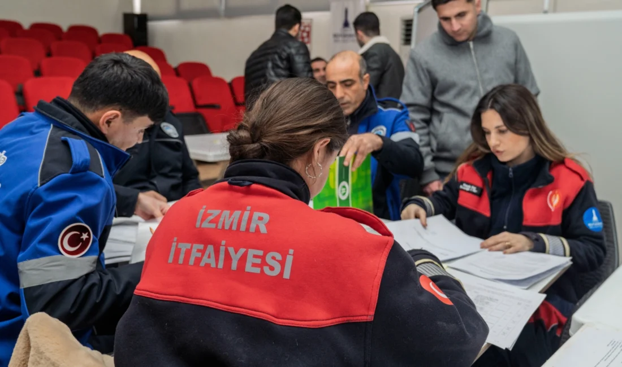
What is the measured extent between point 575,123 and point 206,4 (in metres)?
6.37

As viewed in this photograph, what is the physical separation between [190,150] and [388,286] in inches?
96.0

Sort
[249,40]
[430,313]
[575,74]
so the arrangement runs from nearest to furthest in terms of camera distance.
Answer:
1. [430,313]
2. [575,74]
3. [249,40]

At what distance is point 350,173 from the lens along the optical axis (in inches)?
65.1

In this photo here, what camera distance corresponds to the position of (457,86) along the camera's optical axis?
2.36 m

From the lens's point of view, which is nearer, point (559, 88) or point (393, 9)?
point (559, 88)

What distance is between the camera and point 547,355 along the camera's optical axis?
1401 mm

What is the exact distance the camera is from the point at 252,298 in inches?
28.6

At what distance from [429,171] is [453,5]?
729mm

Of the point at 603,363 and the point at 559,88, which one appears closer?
the point at 603,363

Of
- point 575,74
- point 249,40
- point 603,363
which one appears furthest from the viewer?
point 249,40

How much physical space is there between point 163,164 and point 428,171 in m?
1.16

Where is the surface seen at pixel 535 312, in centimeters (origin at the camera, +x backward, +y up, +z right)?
(-126, -31, 54)

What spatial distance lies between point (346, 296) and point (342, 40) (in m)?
6.00

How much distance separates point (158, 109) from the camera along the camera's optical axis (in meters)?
1.38

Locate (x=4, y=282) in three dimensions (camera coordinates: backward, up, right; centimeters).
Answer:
(-110, -21, -65)

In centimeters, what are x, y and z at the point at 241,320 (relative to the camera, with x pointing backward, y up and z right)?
(-73, -19, -10)

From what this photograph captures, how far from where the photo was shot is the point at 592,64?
2521 mm

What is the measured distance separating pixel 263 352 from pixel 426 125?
1896 millimetres

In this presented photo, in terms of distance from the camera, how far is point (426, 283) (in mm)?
852

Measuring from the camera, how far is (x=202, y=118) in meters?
4.31

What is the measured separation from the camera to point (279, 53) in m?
3.65

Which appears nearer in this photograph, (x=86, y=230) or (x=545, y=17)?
(x=86, y=230)
